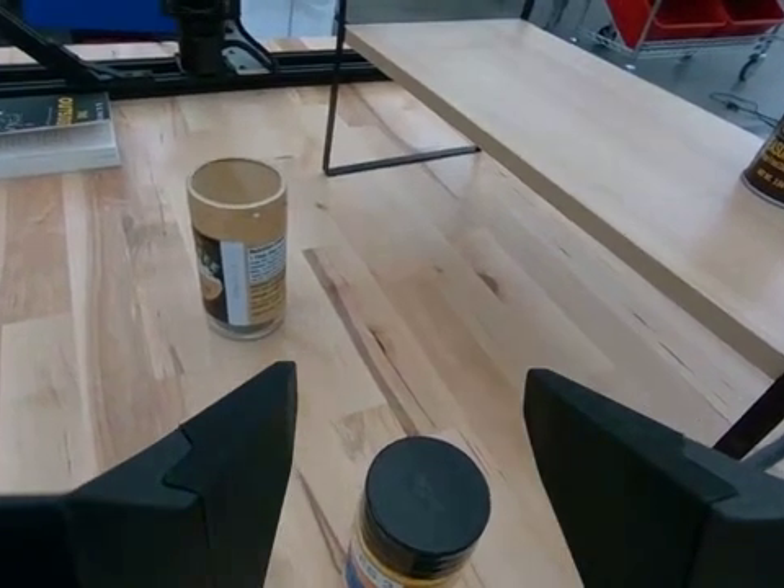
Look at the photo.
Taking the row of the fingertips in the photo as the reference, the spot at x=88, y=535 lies below it.
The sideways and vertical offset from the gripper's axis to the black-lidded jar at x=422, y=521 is 0.8 cm right and 7.6 cm down.
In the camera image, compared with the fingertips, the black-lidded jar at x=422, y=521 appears lower.
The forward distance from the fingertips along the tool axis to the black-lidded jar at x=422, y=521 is 4.4 cm.
